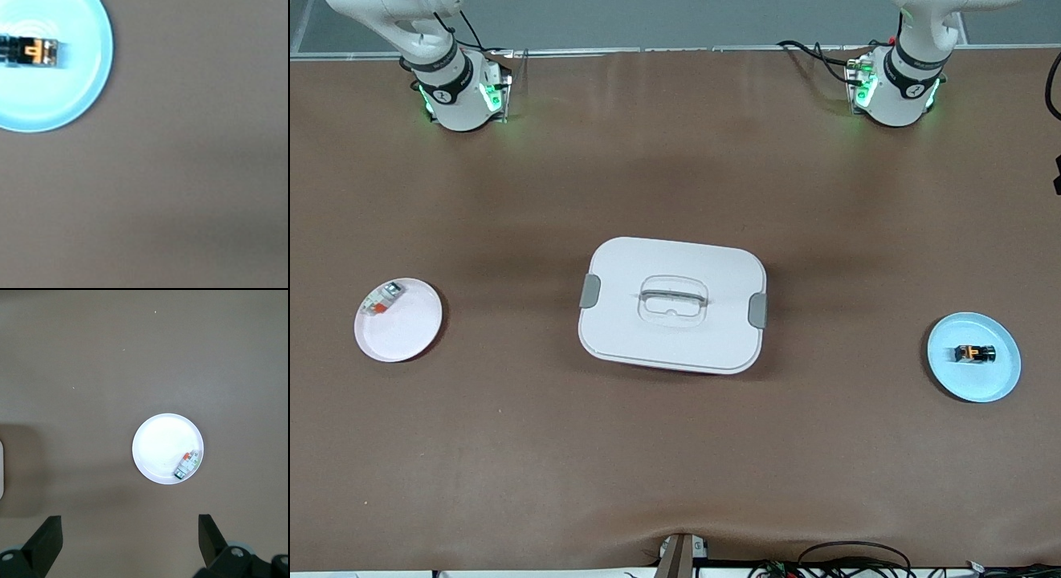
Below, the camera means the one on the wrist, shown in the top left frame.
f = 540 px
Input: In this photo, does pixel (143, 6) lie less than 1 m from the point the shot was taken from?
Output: Yes.
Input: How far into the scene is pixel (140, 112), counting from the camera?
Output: About 0.616 m.
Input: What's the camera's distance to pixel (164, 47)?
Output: About 0.608 m.
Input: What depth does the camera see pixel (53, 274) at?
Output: About 0.635 m.
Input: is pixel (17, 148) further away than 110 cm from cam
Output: No.
